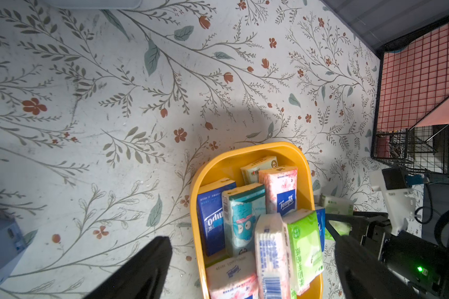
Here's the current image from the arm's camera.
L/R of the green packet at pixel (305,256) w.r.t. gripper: right
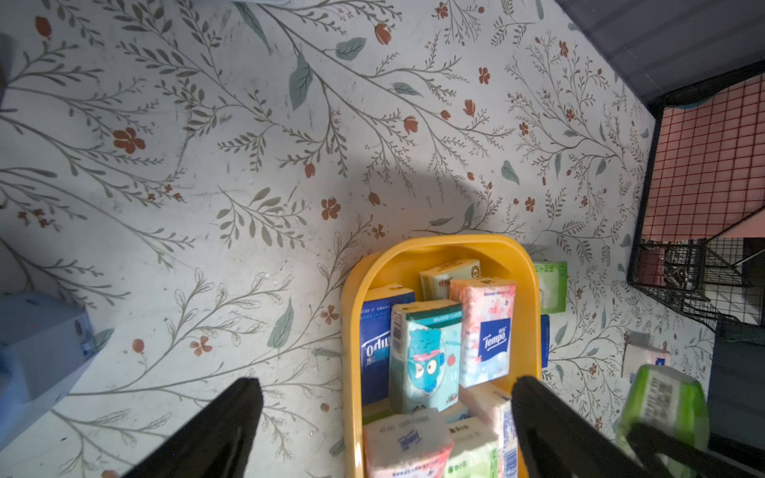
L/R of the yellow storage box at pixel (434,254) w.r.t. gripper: right
